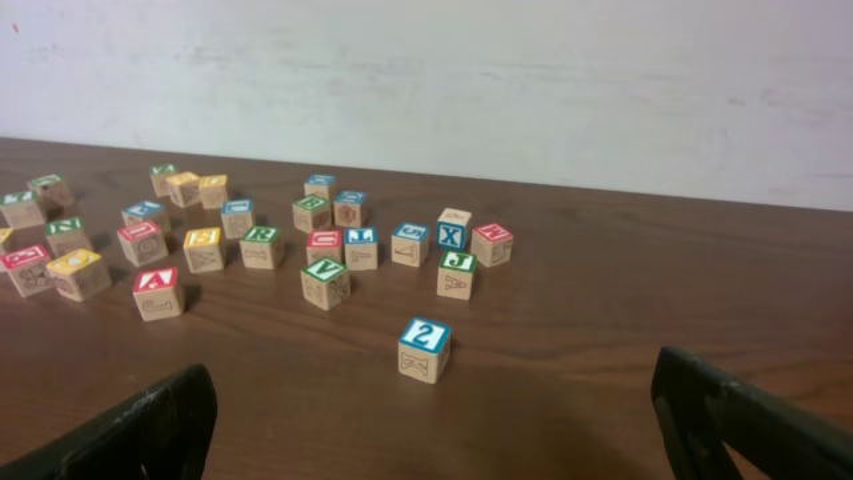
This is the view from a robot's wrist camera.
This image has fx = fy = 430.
If this photo were mirrored horizontally, which would appear on the left, the yellow block at (81, 258) or the blue-faced cube at (409, 239)? Return JSON.
Answer: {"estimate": "the blue-faced cube"}
Would turning the camera to the right make the yellow block at (81, 258) drift toward the edge of the frame? Return JSON.
Answer: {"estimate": "yes"}
